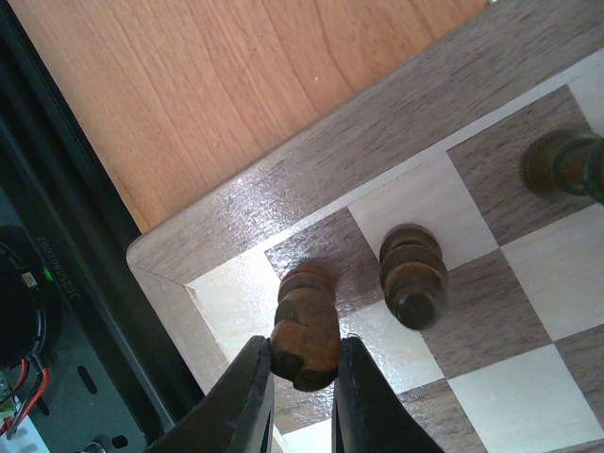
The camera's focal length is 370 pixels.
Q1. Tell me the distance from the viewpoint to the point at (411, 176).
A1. 4.0 inches.

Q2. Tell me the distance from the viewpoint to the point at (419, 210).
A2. 4.0 inches.

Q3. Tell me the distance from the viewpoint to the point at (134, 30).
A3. 5.6 inches.

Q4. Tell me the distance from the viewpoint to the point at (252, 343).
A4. 3.1 inches.

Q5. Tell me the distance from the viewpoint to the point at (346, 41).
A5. 4.8 inches.

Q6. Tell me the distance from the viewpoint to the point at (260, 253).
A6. 4.7 inches.

